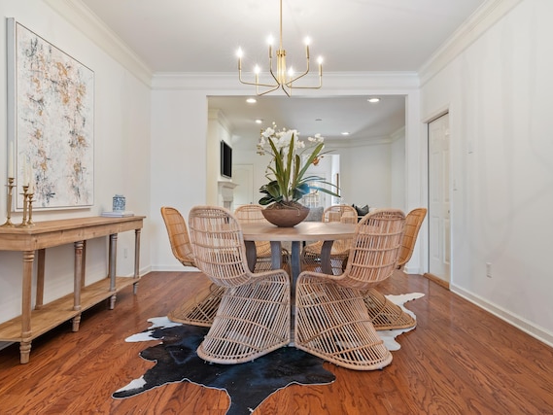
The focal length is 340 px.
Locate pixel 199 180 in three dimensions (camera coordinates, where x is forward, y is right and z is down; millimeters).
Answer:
(4471, -1016, -360)

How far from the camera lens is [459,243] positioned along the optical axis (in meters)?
3.38

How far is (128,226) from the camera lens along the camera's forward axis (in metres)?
3.05

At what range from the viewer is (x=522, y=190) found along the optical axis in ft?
8.00

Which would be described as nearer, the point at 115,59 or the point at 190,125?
the point at 115,59

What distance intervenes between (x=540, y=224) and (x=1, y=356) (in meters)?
3.45

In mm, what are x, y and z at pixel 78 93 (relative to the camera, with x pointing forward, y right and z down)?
(2812, -1651, -947)

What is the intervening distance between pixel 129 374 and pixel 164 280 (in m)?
2.27

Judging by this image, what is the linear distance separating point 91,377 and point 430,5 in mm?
3543

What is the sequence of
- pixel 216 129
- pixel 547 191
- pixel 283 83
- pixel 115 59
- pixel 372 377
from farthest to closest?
pixel 216 129
pixel 115 59
pixel 283 83
pixel 547 191
pixel 372 377

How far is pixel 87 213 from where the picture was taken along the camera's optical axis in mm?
2990

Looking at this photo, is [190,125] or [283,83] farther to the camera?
[190,125]

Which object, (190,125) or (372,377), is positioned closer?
(372,377)

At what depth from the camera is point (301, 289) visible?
204 cm

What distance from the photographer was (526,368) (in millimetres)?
1808

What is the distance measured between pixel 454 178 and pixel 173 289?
313 centimetres

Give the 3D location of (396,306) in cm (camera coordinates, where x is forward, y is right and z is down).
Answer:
(274, 97, 80)

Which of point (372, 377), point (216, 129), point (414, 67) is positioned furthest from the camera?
point (216, 129)

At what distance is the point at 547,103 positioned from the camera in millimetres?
2210

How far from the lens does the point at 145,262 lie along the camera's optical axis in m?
4.29

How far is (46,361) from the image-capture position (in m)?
1.89

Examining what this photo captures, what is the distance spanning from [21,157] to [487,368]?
3.02 metres

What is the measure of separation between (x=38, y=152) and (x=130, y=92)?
1.78 metres
